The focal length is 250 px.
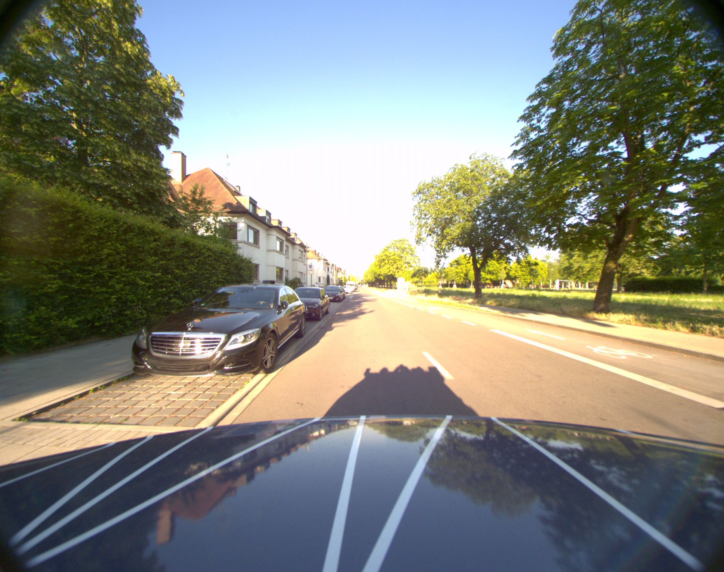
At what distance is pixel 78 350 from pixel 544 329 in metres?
12.4

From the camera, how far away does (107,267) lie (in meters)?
5.72

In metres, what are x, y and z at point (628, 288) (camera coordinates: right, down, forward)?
(39.66, -0.02, 37.97)

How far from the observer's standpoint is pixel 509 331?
819 centimetres

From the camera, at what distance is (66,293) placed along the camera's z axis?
495 centimetres

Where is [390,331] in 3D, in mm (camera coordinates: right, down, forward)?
(961, 1476, 8911)

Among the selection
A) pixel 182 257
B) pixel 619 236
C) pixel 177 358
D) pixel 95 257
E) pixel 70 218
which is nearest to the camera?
pixel 177 358

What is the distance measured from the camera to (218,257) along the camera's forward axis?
407 inches

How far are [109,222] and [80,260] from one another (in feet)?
3.51

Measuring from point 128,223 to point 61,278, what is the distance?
244 centimetres

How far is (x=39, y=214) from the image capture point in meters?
4.50

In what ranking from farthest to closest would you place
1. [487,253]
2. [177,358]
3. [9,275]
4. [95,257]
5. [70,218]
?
[487,253] → [95,257] → [70,218] → [9,275] → [177,358]

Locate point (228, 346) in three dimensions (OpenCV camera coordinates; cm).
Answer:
(-190, 80, 357)

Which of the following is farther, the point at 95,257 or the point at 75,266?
the point at 95,257

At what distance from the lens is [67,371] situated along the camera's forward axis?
4.40m

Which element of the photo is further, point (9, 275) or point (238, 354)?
point (9, 275)

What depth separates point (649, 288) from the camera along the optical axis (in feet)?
116

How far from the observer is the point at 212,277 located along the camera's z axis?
32.1 ft

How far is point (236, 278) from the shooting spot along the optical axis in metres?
11.8

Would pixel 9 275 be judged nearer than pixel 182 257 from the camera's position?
Yes

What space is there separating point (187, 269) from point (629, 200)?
14.9 metres

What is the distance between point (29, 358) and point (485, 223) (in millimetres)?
19214

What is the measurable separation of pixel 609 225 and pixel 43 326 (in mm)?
16856
